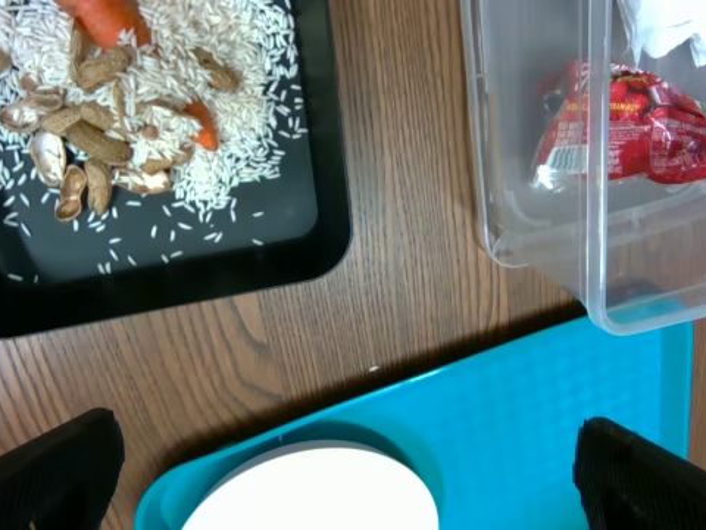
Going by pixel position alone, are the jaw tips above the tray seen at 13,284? no
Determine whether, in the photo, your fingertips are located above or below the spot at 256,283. below
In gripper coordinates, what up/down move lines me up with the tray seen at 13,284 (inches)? down: 1.7
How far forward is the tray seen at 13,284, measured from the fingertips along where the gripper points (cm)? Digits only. 14.4
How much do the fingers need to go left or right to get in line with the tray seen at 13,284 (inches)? left: 6.8
